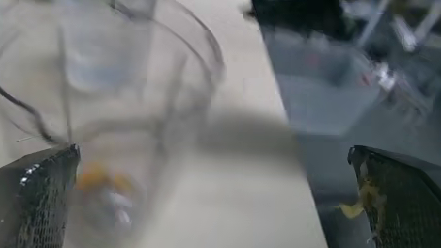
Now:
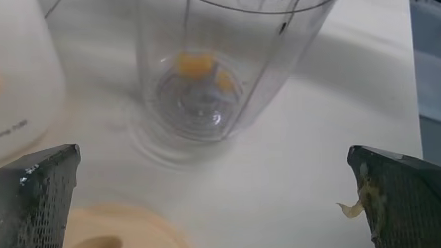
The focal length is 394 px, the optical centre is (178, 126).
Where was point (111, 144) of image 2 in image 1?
out of view
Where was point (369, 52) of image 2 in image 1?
[246, 107]
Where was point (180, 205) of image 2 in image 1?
out of view
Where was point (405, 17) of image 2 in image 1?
[268, 67]
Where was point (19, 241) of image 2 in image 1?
on the gripper
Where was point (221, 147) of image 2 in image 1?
[133, 241]
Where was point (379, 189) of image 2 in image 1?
on the gripper
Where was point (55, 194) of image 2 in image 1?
on the gripper
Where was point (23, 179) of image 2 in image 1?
on the gripper
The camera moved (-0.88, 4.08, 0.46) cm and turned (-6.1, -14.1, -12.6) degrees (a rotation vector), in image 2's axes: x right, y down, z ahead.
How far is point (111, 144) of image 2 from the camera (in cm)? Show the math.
Same point in image 1: out of view, so can't triangulate
Depth by eye ≈ 31.7 cm
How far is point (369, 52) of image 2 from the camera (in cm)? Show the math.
Same point in image 1: (246, 107)
Lens distortion: small
Corrected for the turn = (246, 107) rotated by (6.1, 14.1, 12.6) degrees = (361, 90)
Disparity in y = 90 - 52 = 38 px
Pixels from centre = 90 - 126 = -36 px
Depth = (focal length * move down - pixels from centre * move ahead) / disparity = (394 * 4.08 - (-36) * 0.46) / 38 = (1607.52 - (-16.56)) / 38 = 1624.08 / 38 = 42.7 cm
